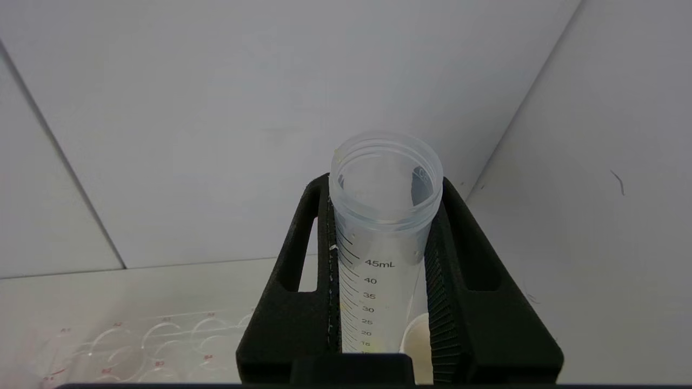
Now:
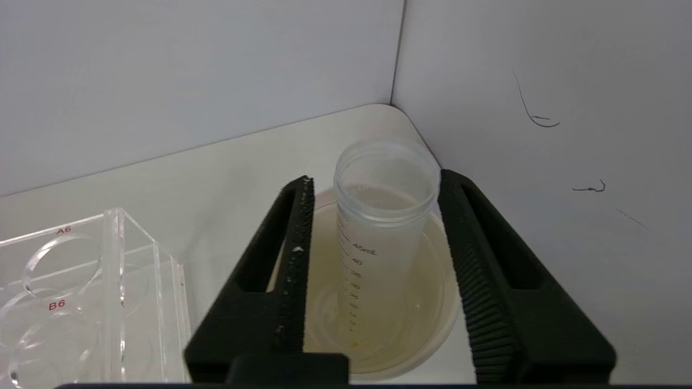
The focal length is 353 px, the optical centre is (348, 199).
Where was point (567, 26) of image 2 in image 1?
[547, 265]
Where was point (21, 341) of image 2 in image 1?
hidden
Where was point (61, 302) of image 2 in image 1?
hidden
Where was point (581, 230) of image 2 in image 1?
hidden
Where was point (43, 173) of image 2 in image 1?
[235, 254]
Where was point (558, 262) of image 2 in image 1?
hidden
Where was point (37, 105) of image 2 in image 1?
[263, 224]
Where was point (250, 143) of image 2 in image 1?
hidden
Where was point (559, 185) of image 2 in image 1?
hidden
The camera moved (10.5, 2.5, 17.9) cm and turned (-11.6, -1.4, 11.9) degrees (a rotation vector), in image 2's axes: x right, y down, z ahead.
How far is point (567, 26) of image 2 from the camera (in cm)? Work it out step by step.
Match in image 1: (547, 265)
Lens distortion: small
Without the rotation = (547, 265) rotated by (11.6, 1.4, -11.9) degrees = (559, 150)
Shift in y = 150 − 26 = 124 px
Pixels from centre = 150 − 199 = -49 px
Depth = (focal length × move down − pixels from centre × move ahead) ÷ shift = (353 × 2.5 − (-49) × 17.9) ÷ 124 = (882.5 − (-877.1)) ÷ 124 = 1759.6 ÷ 124 = 14.2 cm
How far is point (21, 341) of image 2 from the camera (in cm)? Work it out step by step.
Match in image 1: hidden, so can't triangulate
Estimated depth ≈ 15.7 cm
